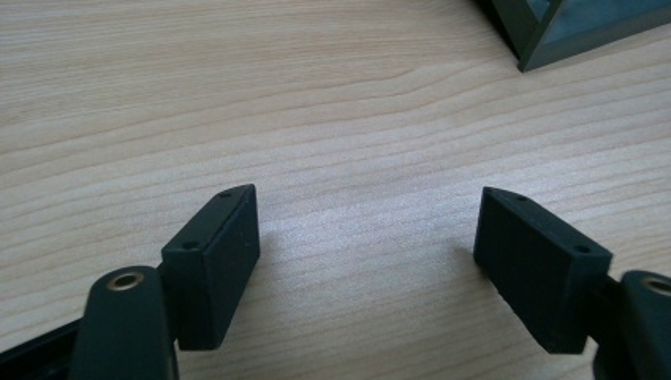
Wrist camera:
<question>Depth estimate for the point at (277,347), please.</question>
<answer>9.3 cm.</answer>
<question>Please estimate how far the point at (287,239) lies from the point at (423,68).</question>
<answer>9.3 cm.</answer>
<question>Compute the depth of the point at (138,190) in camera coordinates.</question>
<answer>11.6 cm.</answer>
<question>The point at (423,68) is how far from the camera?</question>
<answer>14.5 cm.</answer>
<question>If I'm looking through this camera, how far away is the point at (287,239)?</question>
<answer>10.8 cm.</answer>
